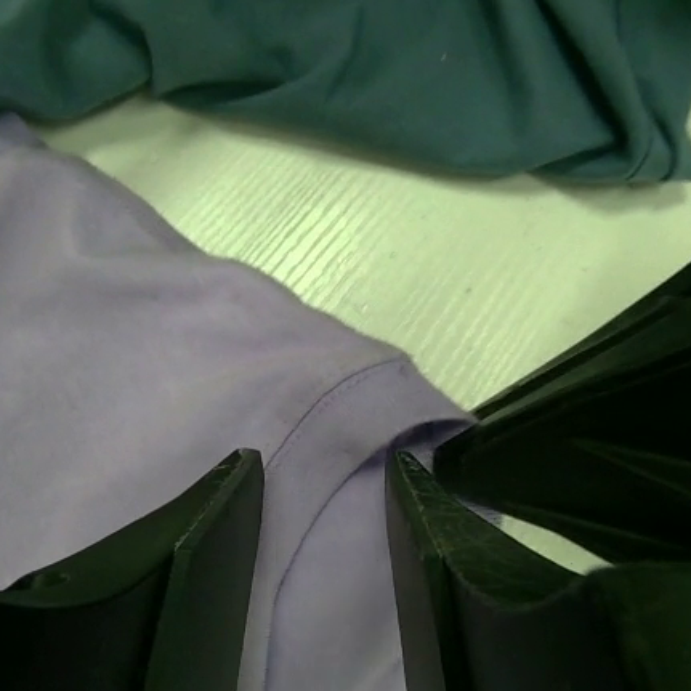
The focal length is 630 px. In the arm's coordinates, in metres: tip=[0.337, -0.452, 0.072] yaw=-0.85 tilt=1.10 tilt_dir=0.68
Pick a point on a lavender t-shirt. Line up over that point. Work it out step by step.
Lavender t-shirt: pixel (45, 364)
Where the gripper would land: (318, 464)
Error right in the picture ~ -0.078 m
Error up in the picture ~ 0.030 m
Picture right, in the arm's axes = (cos(yaw), sin(yaw)) = (cos(-0.85), sin(-0.85)) = (0.660, -0.751)
Picture up, in the arm's axes = (-sin(yaw), cos(yaw)) = (0.751, 0.660)
Move = error right * picture right + error up * picture up = -0.078 * (0.660, -0.751) + 0.030 * (0.751, 0.660) = (-0.029, 0.078) m
Goal = tip + move = (0.337, -0.452) + (-0.029, 0.078) = (0.308, -0.374) m
Distance to move = sqrt((-0.029)**2 + 0.078**2) = 0.083 m
Lined up before moving (within 0.02 m)? 0.083 >= 0.02, so no
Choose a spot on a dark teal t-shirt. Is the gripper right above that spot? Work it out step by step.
Dark teal t-shirt: pixel (576, 88)
Where the gripper would land: (318, 464)
Error right in the picture ~ 0.087 m
Error up in the picture ~ 0.128 m
Picture right, in the arm's axes = (cos(yaw), sin(yaw)) = (cos(-0.85), sin(-0.85)) = (0.660, -0.751)
Picture up, in the arm's axes = (-sin(yaw), cos(yaw)) = (0.751, 0.660)
Move = error right * picture right + error up * picture up = 0.087 * (0.660, -0.751) + 0.128 * (0.751, 0.660) = (0.154, 0.019) m
Goal = tip + move = (0.337, -0.452) + (0.154, 0.019) = (0.491, -0.433) m
Distance to move = sqrt(0.154**2 + 0.019**2) = 0.155 m
Lined up (within 0.02 m)? 0.155 >= 0.02, so no
